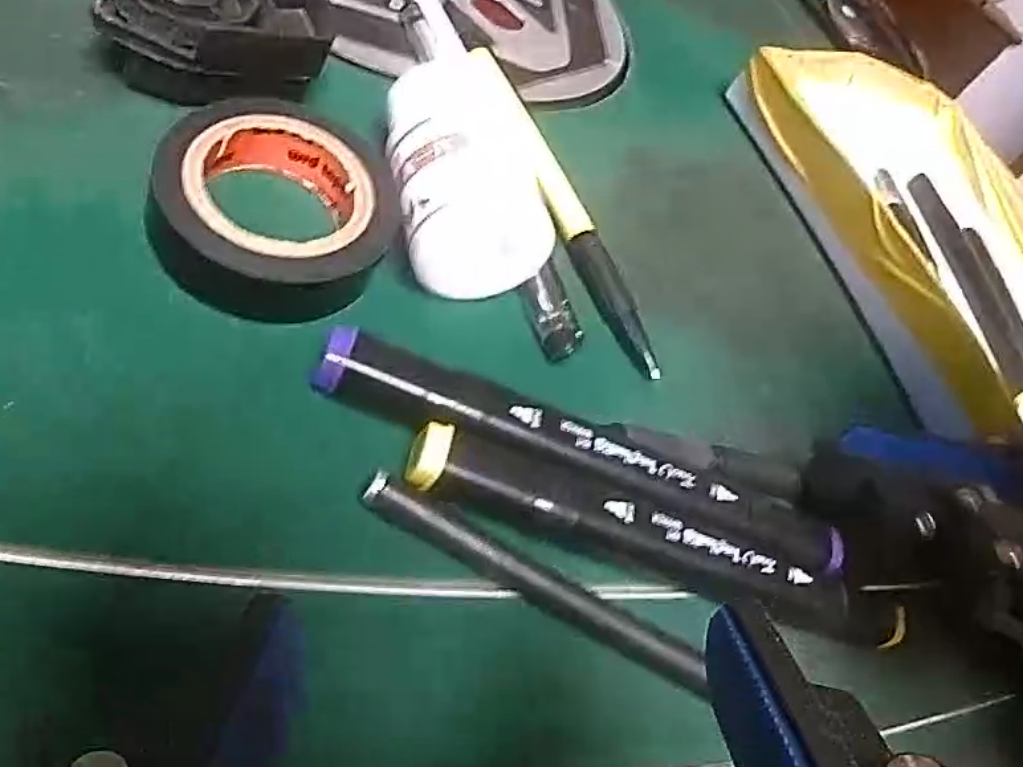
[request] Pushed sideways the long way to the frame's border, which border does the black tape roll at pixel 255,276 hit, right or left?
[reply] Right.
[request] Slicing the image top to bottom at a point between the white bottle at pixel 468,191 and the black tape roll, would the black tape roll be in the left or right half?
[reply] Left.
